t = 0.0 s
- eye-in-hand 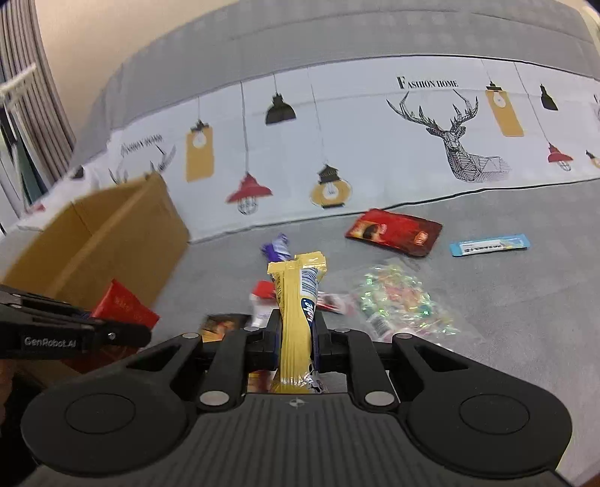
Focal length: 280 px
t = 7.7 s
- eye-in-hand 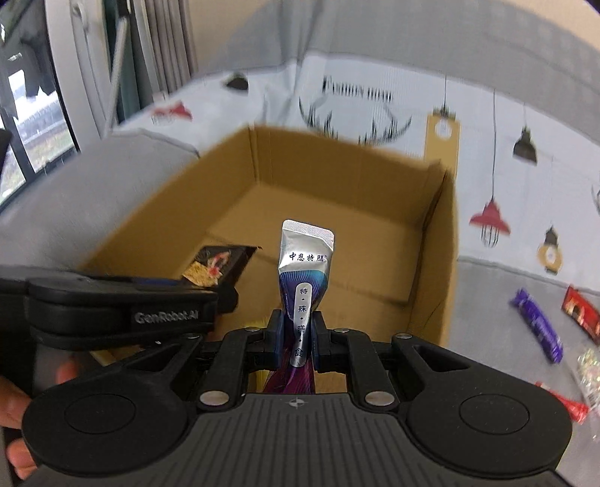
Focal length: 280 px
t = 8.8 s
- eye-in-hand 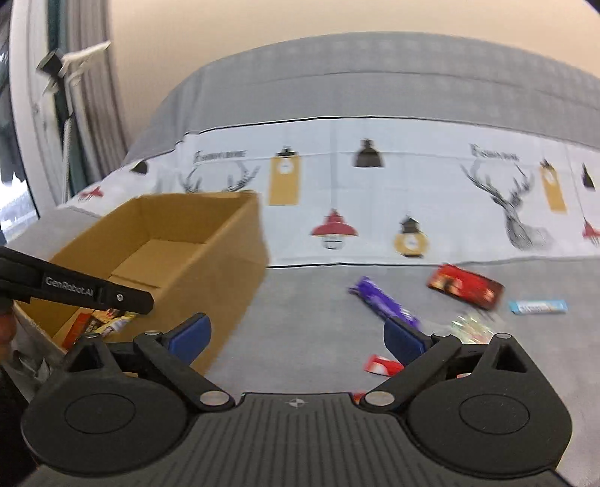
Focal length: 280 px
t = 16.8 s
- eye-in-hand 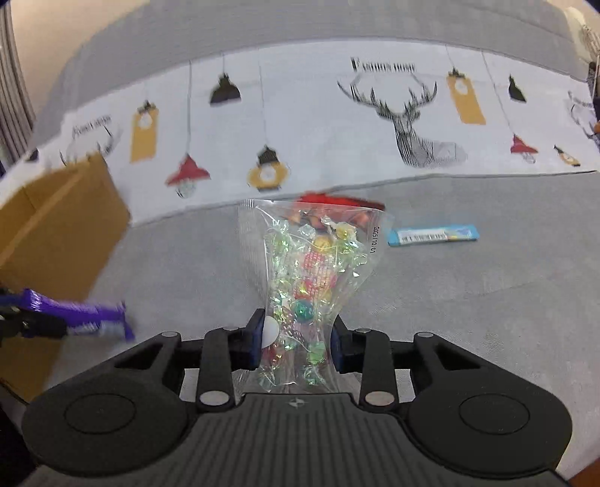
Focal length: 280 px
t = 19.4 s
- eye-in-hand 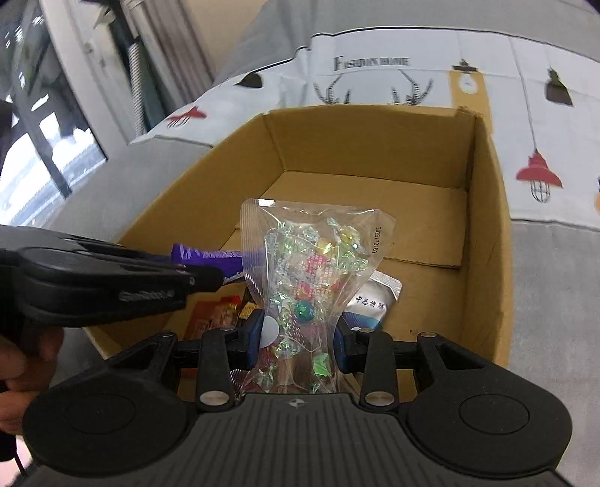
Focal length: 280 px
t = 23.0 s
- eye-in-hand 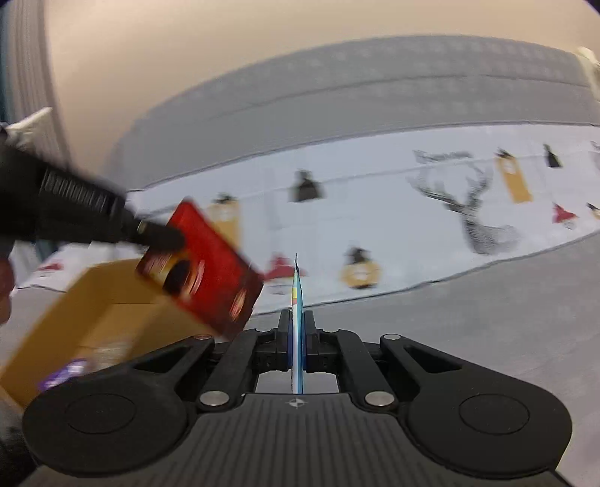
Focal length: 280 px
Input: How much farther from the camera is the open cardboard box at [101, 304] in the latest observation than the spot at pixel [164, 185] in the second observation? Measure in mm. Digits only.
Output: 212
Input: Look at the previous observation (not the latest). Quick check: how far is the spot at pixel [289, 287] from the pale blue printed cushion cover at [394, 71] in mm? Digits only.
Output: 405
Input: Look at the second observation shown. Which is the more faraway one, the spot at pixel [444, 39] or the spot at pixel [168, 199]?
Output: spot at pixel [444, 39]
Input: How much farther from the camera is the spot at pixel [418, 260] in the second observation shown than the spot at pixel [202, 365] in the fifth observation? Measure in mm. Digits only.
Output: 256
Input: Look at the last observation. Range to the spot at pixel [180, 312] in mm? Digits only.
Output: 347
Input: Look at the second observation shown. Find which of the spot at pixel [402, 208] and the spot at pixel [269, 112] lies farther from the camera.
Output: spot at pixel [269, 112]
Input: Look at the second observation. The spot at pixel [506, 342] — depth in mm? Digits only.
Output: 266
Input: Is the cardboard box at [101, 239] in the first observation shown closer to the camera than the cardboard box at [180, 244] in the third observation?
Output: Yes.
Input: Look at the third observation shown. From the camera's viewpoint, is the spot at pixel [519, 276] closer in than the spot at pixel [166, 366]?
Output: No.
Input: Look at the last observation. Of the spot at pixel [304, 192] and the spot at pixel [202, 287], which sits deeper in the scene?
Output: spot at pixel [304, 192]
